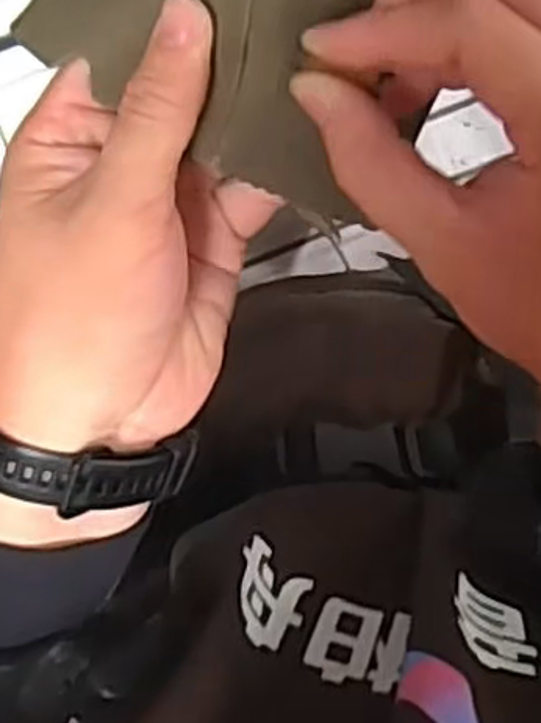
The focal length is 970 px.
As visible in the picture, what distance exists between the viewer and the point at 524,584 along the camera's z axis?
1.243ft

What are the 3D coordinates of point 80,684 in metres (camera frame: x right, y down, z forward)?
(-0.059, 0.101, 0.350)

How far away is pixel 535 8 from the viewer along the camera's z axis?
0.24 metres

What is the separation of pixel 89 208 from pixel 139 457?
78 millimetres

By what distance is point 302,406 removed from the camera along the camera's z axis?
47.7 centimetres

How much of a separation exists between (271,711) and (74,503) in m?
0.10

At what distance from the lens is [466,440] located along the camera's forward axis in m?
0.47

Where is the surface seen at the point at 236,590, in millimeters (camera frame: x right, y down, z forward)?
(-10, 75, 355)

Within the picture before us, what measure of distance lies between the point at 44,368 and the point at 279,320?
271 millimetres

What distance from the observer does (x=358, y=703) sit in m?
0.35

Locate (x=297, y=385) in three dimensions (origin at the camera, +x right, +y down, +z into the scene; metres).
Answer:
(0.015, 0.010, 0.489)

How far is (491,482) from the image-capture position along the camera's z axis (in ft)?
1.44

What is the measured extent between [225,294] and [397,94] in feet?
0.28

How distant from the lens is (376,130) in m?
0.26

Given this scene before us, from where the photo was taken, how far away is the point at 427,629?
339mm

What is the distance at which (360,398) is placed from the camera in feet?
1.59
